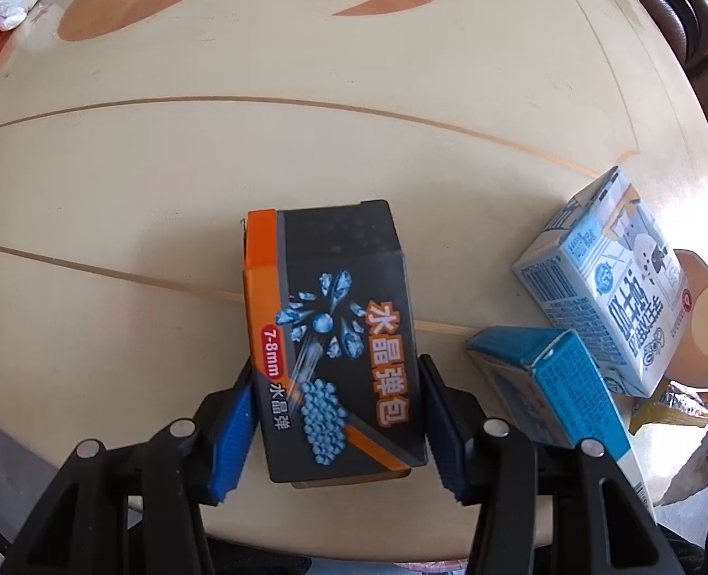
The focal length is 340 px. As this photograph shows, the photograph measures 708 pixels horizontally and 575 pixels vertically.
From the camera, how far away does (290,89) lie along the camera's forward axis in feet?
0.496

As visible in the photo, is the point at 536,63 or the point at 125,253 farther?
the point at 536,63

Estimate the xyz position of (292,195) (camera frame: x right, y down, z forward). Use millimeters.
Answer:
(-27, -40, 143)

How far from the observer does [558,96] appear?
0.545 ft

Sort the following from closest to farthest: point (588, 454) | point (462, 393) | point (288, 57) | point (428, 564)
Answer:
point (588, 454) < point (462, 393) < point (428, 564) < point (288, 57)

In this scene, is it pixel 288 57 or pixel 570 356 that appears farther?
pixel 288 57

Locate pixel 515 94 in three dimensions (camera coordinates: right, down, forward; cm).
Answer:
(9.7, -11.3, 16.2)

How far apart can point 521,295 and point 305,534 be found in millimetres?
147

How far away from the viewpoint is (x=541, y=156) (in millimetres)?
157

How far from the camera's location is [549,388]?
0.079 meters

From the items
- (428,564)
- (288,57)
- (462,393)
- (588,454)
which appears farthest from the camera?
(288,57)

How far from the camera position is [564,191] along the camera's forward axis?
0.507ft

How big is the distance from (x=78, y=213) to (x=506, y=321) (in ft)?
0.726

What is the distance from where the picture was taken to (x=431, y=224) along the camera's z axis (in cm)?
14.5

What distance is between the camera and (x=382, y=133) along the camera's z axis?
0.494ft

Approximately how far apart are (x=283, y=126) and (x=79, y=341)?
0.483ft

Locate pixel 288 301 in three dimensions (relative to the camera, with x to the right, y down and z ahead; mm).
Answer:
(-19, 4, 100)

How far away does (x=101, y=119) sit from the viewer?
142 mm

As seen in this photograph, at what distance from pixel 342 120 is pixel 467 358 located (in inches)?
4.88

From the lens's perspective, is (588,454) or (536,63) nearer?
(588,454)

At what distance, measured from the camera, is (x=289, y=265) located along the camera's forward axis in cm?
10.1

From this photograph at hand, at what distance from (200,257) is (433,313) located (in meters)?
0.103

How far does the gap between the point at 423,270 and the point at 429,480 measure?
93mm
